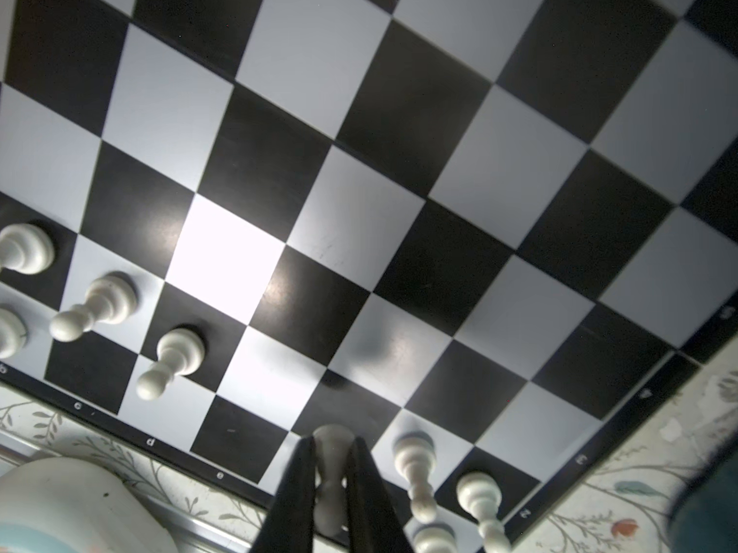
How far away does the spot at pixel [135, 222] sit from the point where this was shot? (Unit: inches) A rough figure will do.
It's 4 in away.
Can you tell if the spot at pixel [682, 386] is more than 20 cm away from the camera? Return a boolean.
false
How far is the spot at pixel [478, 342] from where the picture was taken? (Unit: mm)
116 mm from the camera.
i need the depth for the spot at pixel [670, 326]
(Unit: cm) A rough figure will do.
Roughly 12 cm.
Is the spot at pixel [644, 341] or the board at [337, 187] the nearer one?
It's the board at [337, 187].
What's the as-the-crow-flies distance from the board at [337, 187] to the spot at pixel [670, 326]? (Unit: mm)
The distance is about 115 mm.
